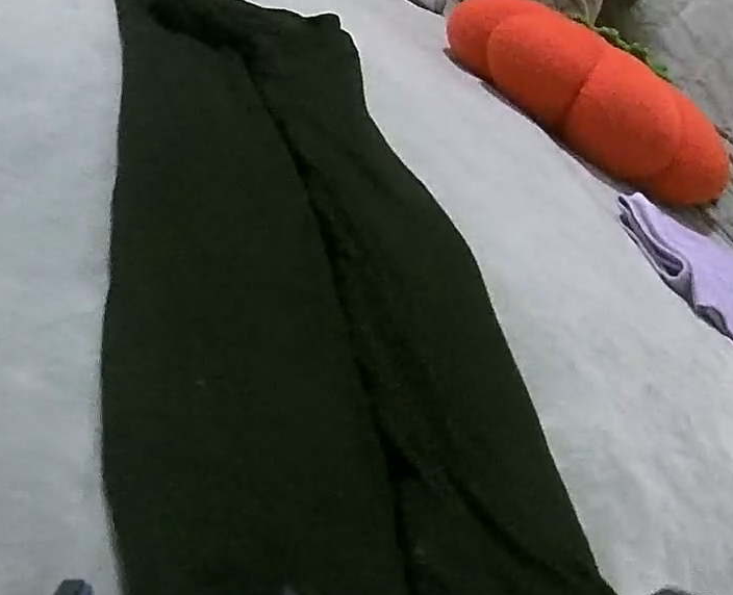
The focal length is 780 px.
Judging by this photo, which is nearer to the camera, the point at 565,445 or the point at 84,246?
the point at 84,246

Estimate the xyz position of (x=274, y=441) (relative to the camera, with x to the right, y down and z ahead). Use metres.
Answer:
(-0.026, 0.041, 0.218)

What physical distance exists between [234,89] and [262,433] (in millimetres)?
263

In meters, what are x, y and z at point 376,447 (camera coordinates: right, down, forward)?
(0.004, 0.046, 0.240)

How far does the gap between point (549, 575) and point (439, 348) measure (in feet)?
0.34

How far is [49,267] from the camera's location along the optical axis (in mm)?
235

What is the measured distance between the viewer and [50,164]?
285mm

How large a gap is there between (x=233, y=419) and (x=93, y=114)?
0.627 ft

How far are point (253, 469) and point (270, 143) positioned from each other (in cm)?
21.4

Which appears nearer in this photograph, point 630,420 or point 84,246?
point 84,246

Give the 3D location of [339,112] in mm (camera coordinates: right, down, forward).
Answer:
(-14, -117, 487)

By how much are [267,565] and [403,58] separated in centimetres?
67.8

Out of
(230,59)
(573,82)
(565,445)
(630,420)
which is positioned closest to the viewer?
(565,445)

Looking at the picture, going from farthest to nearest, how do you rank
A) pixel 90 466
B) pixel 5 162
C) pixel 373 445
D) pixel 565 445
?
pixel 565 445 → pixel 5 162 → pixel 373 445 → pixel 90 466

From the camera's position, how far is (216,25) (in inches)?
19.48

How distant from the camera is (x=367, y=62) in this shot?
680mm

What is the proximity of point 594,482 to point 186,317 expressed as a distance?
0.19 m

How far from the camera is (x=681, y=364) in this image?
50.1 centimetres

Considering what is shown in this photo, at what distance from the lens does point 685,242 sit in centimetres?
71.2

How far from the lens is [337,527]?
0.677 ft

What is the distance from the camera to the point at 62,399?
0.639ft

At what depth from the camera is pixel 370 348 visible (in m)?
0.28
